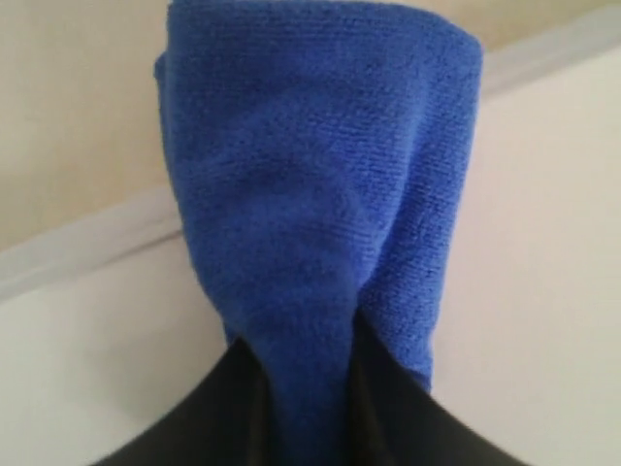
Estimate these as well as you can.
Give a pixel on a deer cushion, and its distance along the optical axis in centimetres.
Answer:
Not in view.
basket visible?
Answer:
Nope.
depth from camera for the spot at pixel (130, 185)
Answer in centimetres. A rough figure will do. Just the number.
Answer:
12
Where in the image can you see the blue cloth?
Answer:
(310, 185)
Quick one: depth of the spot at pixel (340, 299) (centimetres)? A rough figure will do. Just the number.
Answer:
9
